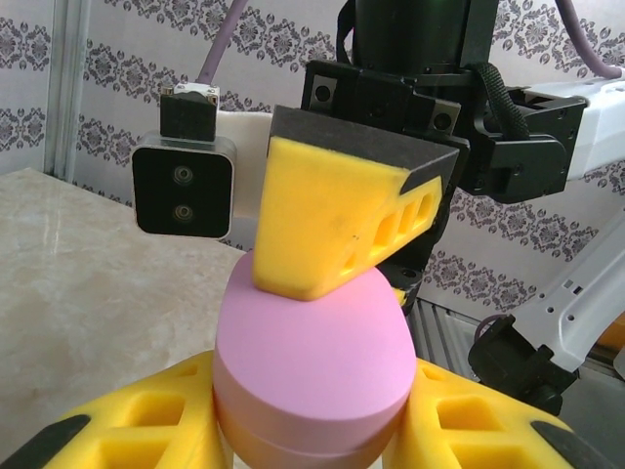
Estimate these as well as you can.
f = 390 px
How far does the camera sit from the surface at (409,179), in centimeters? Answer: approximately 8.5 cm
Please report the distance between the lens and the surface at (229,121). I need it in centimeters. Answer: approximately 16.7 cm
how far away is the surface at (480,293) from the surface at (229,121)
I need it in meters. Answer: approximately 0.670 m
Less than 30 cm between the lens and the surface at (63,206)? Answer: no
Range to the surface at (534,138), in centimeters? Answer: approximately 21.1 cm
